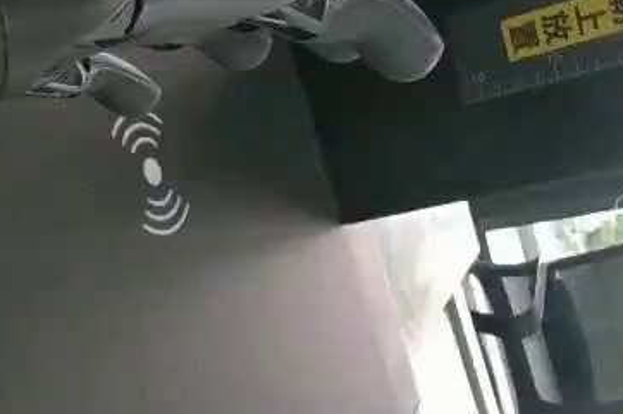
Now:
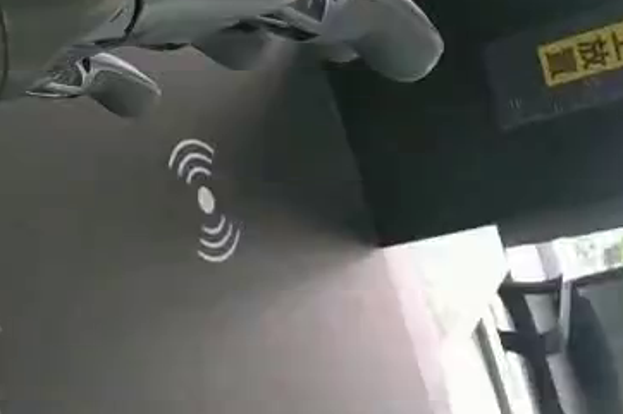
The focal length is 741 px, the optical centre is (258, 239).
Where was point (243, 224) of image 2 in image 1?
[194, 197]
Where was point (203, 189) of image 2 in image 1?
[150, 161]
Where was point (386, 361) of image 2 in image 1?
[345, 339]
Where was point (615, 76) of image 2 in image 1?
[577, 51]
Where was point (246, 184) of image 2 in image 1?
[199, 156]
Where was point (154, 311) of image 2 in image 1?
[92, 284]
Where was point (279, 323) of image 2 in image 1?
[230, 299]
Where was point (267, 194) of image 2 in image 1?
[221, 167]
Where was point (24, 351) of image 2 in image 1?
out of view
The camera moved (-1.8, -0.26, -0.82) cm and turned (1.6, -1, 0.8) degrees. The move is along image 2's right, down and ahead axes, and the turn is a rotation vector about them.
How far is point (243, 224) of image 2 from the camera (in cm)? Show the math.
Match in image 1: (194, 197)
Lens distortion: small
Without the rotation = (194, 197) rotated by (-1.6, 1, -0.8) degrees = (207, 219)
Shift in x = 207 − 243 = -36 px
Pixels from centre = 207 − 258 = -51 px
Depth = (focal length × move right − pixels from centre × move ahead) ÷ shift = (741 × (-1.8) − (-51) × (-0.82)) ÷ (-36) = (-1333.8 − 41.82) ÷ (-36) = -1375.62 ÷ (-36) = 38.2 cm
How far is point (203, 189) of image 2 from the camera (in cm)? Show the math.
Match in image 1: (150, 161)
Lens distortion: small
Without the rotation = (150, 161) rotated by (-1.6, 1, -0.8) degrees = (163, 183)
Shift in x = 163 − 203 = -40 px
Pixels from centre = 163 − 258 = -95 px
Depth = (focal length × move right − pixels from centre × move ahead) ÷ shift = (741 × (-1.8) − (-95) × (-0.82)) ÷ (-40) = (-1333.8 − 77.9) ÷ (-40) = -1411.7 ÷ (-40) = 35.3 cm
